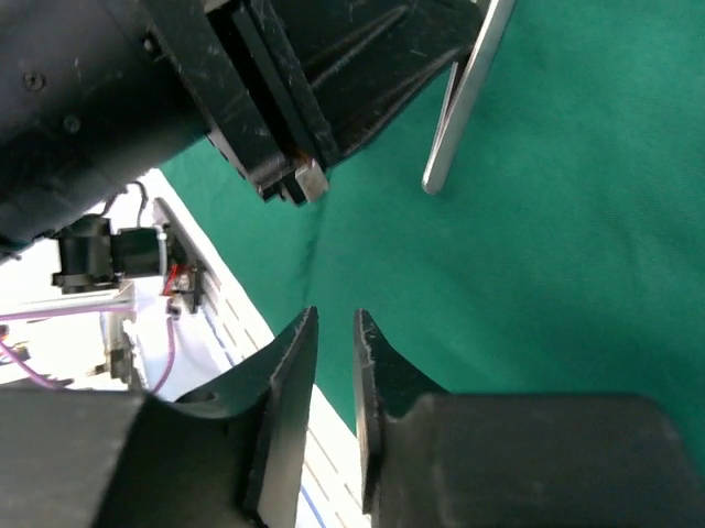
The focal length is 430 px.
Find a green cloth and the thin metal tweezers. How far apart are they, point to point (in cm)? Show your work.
Green cloth: pixel (549, 274), depth ≈ 14.9 cm
Thin metal tweezers: pixel (468, 74), depth ≈ 15.9 cm
Offset across the image ≈ 7.8 cm
Depth offset = 15.9 - 14.9 = 1.0 cm
Distance = √(offset across the image² + depth offset²) = √(7.8² + 1.0²) = 7.9 cm
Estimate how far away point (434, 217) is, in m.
0.19
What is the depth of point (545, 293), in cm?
15.1
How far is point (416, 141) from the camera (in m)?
0.19
